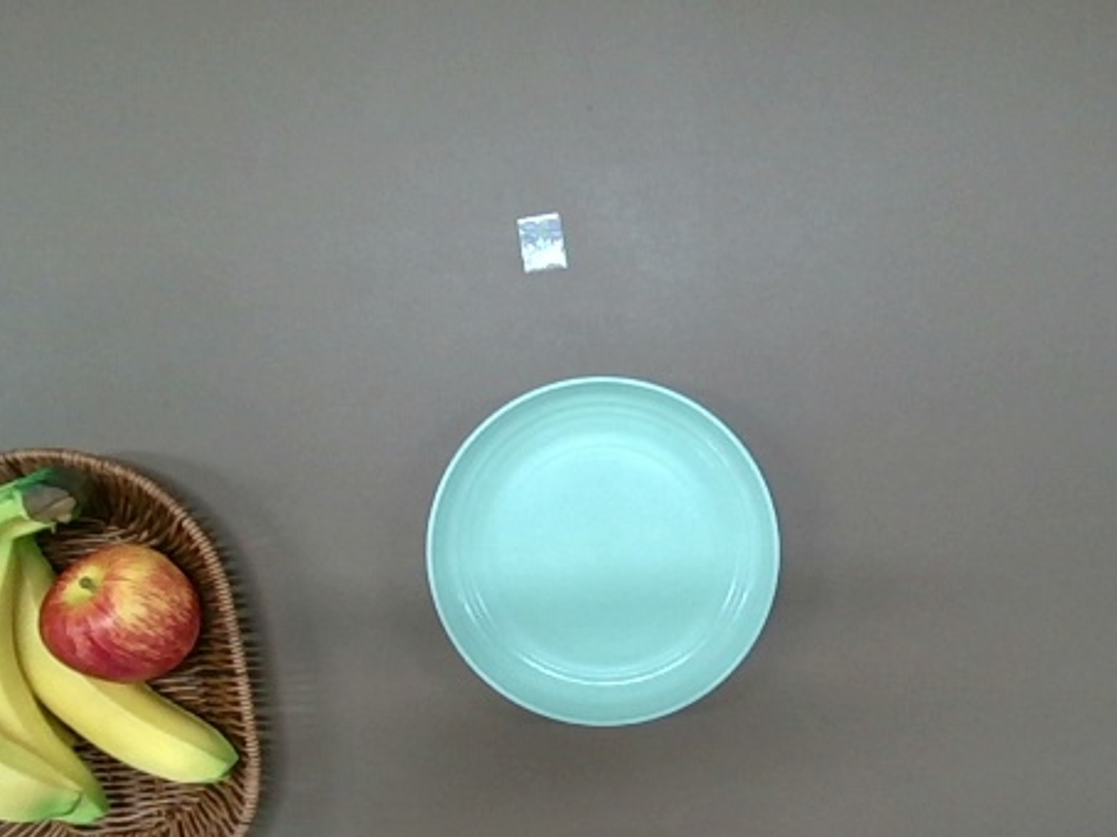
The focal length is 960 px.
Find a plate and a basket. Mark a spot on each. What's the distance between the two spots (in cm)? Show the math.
Plate: pixel (606, 552), depth: about 55.1 cm
Basket: pixel (202, 798), depth: about 56.6 cm
Offset in the image plane: about 28.2 cm
Depth offset = 56.6 - 55.1 = 1.5 cm
Total distance = sqrt(offset in the image plane^2 + depth offset^2) = sqrt(28.2^2 + 1.5^2) = 28.2 cm
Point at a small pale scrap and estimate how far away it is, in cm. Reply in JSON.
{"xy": [544, 240], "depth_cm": 53.2}
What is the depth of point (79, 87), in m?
0.526
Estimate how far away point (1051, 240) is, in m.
0.526
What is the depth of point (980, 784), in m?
0.574
